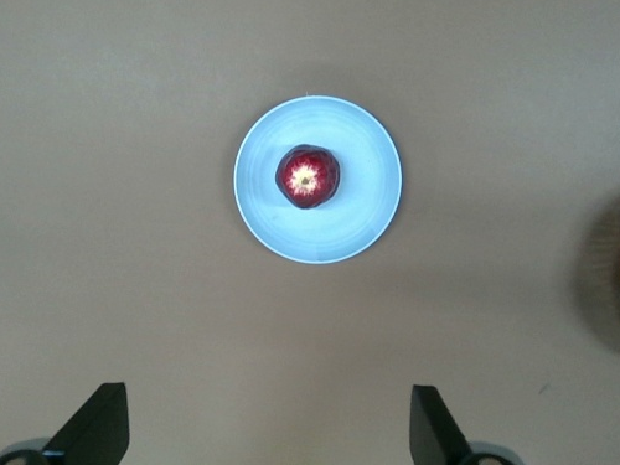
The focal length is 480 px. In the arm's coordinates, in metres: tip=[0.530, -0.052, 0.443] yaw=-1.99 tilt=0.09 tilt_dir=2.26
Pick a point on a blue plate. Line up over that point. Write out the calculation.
Blue plate: pixel (326, 233)
Spot straight below the gripper: (304, 223)
Offset right in the image ≈ 0.027 m
Offset up in the image ≈ -0.013 m
Image right, in the arm's axes = (cos(yaw), sin(yaw)) = (cos(-1.99), sin(-1.99)) = (-0.407, -0.913)
Image up, in the arm's axes = (-sin(yaw), cos(yaw)) = (0.913, -0.407)
Move = offset right * image right + offset up * image up = 0.027 * (-0.407, -0.913) + (-0.013) * (0.913, -0.407) = (-0.023, -0.019) m
Target = tip + move = (0.530, -0.052) + (-0.023, -0.019) = (0.507, -0.071) m
Distance to move = sqrt((-0.023)^2 + (-0.019)^2) = 0.030 m
Already lined up (within 0.02 m)? 0.030 >= 0.02, so no
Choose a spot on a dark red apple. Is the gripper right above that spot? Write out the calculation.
Dark red apple: pixel (308, 174)
Spot straight below the gripper: (304, 223)
Offset right in the image ≈ 0.006 m
Offset up in the image ≈ 0.064 m
Image right, in the arm's axes = (cos(yaw), sin(yaw)) = (cos(-1.99), sin(-1.99)) = (-0.407, -0.913)
Image up, in the arm's axes = (-sin(yaw), cos(yaw)) = (0.913, -0.407)
Move = offset right * image right + offset up * image up = 0.006 * (-0.407, -0.913) + 0.064 * (0.913, -0.407) = (0.056, -0.032) m
Target = tip + move = (0.530, -0.052) + (0.056, -0.032) = (0.586, -0.084) m
Distance to move = sqrt(0.056^2 + (-0.032)^2) = 0.064 m
Lined up (within 0.02 m)? 0.064 >= 0.02, so no
